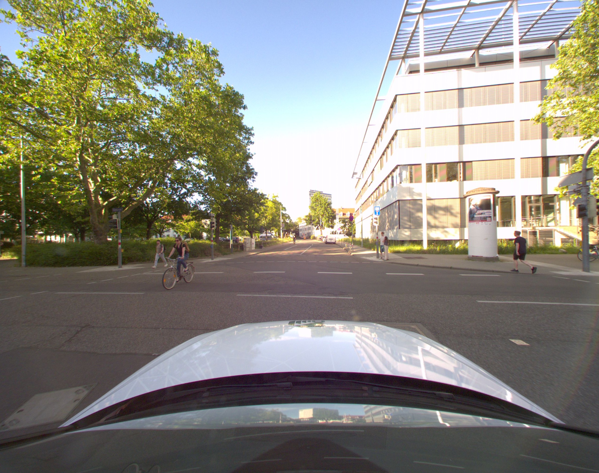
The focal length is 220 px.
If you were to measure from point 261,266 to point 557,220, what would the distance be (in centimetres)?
2464

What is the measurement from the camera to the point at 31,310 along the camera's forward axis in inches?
207

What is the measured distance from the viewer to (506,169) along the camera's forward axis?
74.2 ft

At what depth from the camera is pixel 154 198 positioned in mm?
21480

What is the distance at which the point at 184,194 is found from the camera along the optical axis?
1110 inches

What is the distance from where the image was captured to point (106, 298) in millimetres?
6273

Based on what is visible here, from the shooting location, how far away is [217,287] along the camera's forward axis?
278 inches

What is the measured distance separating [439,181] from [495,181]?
5198 mm

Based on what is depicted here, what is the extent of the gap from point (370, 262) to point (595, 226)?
19.6m

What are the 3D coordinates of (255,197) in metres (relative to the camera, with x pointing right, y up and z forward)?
(-5.93, 4.64, 27.87)

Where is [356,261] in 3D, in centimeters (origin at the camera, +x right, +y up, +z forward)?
(337, -164, 1441)

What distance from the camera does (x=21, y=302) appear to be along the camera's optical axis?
20.3ft

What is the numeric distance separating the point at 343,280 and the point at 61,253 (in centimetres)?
1795

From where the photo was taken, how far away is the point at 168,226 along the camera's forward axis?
123ft

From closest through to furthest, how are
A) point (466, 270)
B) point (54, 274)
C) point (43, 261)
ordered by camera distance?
point (466, 270), point (54, 274), point (43, 261)

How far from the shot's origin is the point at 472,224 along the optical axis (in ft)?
43.0

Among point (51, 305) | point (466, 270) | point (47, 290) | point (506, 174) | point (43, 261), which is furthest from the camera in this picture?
point (506, 174)

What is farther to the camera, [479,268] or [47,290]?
[479,268]

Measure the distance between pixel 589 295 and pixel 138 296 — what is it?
38.4 ft

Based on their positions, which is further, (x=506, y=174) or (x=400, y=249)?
(x=506, y=174)

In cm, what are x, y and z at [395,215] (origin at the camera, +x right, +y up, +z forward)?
(1057, 220, 2581)

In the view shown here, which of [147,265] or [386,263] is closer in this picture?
[386,263]

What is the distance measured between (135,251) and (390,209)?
84.7 feet
